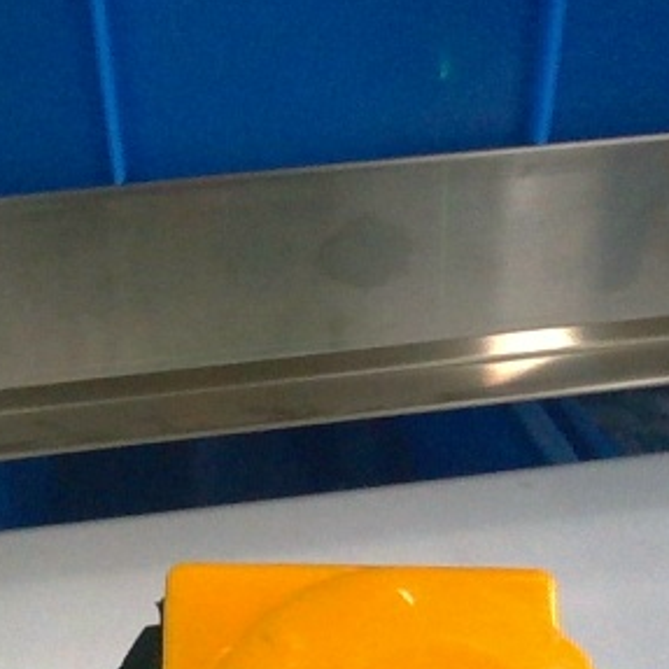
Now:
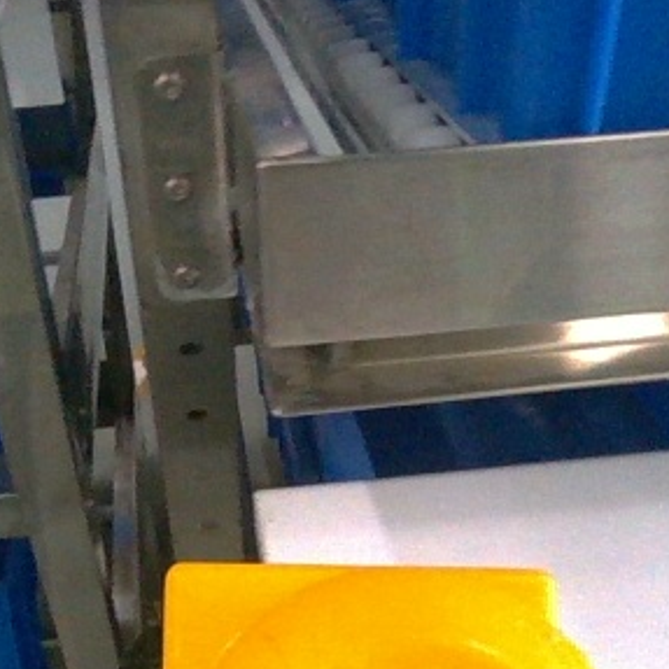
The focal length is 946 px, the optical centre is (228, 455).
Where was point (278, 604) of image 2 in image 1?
on the gripper
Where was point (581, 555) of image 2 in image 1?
[76, 629]
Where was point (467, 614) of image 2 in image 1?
on the gripper
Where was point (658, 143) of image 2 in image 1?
out of view
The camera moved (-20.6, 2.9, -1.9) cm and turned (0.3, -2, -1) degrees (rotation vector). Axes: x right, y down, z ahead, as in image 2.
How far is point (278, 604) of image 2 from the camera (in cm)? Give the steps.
Same point in image 1: it moves with the camera, so can't triangulate
Depth ≈ 7.2 cm
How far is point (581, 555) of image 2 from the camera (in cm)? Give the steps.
Same point in image 1: (76, 629)
Lens distortion: small
With the camera's turn undone = (76, 629) rotated by (-0.3, 2, 1) degrees = (107, 631)
Disparity in x = 107 - 581 = -474 px
Pixels from centre = 107 - 228 = -121 px
Depth = (focal length × move right - pixels from centre × move ahead) / disparity = (946 × (-20.6) - (-121) × (-1.9)) / (-474) = (-19487.6 - 229.9) / (-474) = -19717.5 / (-474) = 41.6 cm
